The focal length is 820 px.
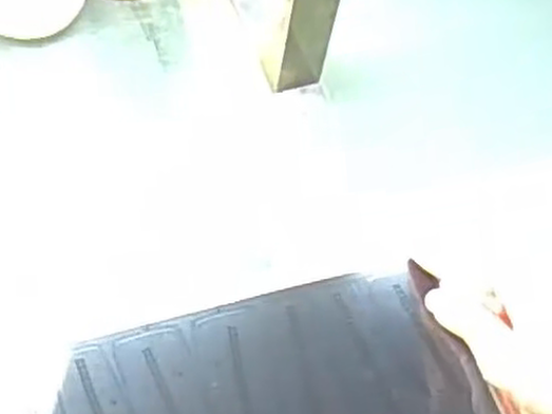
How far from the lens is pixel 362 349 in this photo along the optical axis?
0.417m

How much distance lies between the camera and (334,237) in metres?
0.529

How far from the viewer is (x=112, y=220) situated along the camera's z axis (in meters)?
0.513

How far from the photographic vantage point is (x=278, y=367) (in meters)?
0.406

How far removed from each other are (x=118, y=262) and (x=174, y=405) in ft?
0.486

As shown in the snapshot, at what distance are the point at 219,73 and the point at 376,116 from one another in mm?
105

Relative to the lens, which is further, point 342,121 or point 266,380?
point 342,121

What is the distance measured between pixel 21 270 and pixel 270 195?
6.45 inches

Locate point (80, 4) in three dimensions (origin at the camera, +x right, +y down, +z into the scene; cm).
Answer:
(-12.0, -12.3, 50.9)

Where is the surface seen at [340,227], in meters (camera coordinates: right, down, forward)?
(0.040, 0.014, 0.530)

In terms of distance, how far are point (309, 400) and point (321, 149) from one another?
191mm

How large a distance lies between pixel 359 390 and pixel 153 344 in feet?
0.343

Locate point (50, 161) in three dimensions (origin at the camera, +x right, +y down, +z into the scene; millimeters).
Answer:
(-139, -28, 500)

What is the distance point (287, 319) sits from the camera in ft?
1.382

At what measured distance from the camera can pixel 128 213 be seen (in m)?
0.516

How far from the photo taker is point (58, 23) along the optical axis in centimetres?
50.3

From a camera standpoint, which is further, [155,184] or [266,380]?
[155,184]

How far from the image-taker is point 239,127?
535 mm

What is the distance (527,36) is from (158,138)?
0.841ft

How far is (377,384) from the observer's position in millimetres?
409
